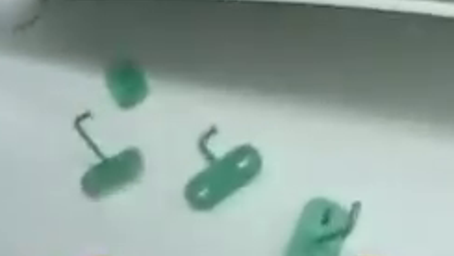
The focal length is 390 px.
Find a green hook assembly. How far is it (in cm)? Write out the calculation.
Location: (227, 175)
Edges: (202, 208), (232, 149)
Size in the image = √((232 - 202)² + (208 - 149)²) = 66 px
Real size ≈ 3.6 cm
Distance from the camera = focal length × real size / size in the image = 390 × 3.6 / 66 = 21.3 cm
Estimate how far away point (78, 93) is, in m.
0.296
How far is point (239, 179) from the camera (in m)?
0.203
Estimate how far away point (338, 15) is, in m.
0.264
